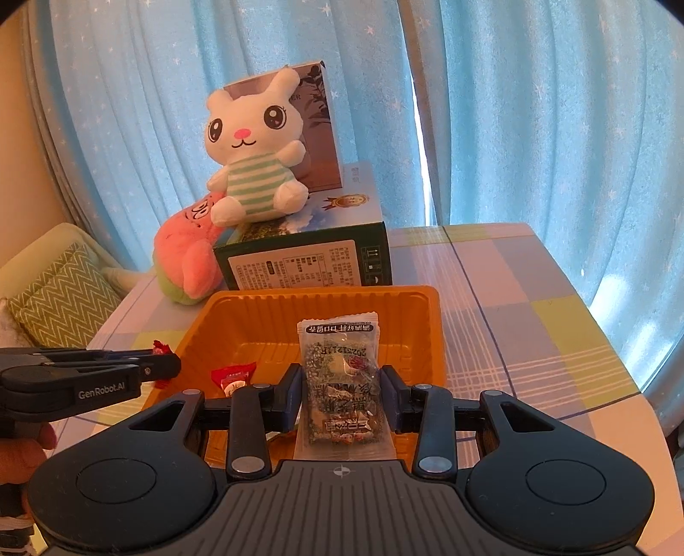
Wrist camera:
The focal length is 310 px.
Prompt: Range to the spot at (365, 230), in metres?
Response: approximately 0.332m

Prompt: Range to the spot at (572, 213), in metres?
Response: approximately 0.512m

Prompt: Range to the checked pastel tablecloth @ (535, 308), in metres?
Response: approximately 0.358m

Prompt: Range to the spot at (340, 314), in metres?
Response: approximately 0.351m

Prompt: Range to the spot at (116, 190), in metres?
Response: approximately 0.933m

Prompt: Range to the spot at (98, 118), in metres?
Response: approximately 0.745m

